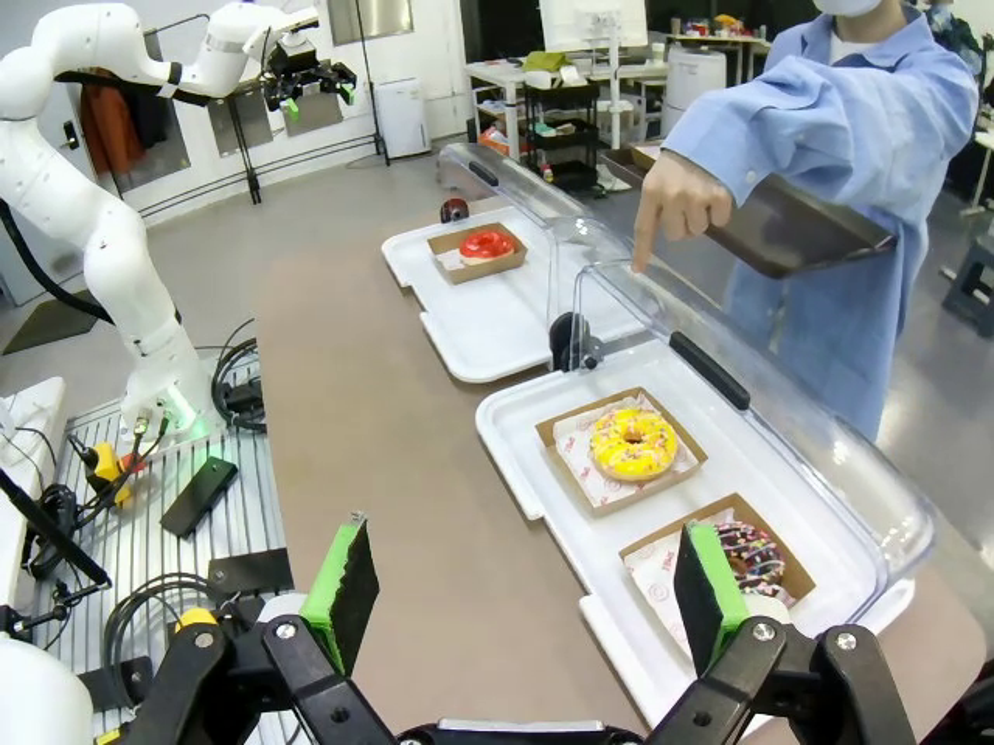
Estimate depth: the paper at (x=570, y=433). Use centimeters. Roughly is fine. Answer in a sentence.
The paper at (x=570, y=433) lies at roughly 63 cm from the camera.
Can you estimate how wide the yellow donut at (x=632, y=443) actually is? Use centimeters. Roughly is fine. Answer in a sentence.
Width-wise, the yellow donut at (x=632, y=443) comes in at 9 cm.
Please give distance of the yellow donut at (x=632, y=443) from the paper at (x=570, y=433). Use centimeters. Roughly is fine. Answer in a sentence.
The estimated distance from the paper at (x=570, y=433) to the yellow donut at (x=632, y=443) is 7 cm.
